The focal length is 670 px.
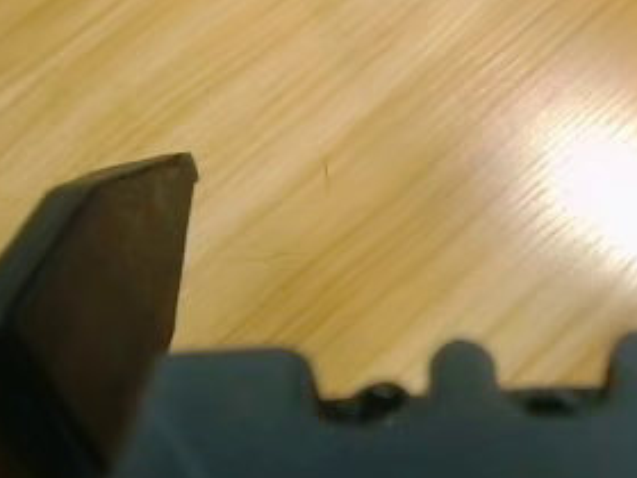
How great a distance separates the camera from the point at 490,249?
0.263 m

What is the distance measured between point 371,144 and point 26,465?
197mm

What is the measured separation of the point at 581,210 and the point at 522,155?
0.109 ft

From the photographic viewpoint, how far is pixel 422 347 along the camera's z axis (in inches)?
10.32

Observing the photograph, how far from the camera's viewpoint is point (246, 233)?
0.267 metres

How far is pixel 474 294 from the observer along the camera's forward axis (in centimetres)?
26.2

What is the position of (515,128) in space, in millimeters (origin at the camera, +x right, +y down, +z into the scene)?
(80, -45, 265)

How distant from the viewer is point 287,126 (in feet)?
0.881

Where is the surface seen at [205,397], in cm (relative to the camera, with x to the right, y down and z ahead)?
(-0.9, 1.3, 5.8)

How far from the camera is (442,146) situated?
26.6 centimetres

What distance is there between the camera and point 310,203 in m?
0.267

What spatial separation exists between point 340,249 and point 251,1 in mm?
104

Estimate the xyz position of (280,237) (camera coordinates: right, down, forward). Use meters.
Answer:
(-0.014, -0.001, 0.266)

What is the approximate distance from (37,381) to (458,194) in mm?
202

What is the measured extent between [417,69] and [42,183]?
0.147m

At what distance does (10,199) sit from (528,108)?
0.200m

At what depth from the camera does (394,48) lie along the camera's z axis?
26.9cm

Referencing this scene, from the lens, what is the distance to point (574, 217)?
26.2 cm
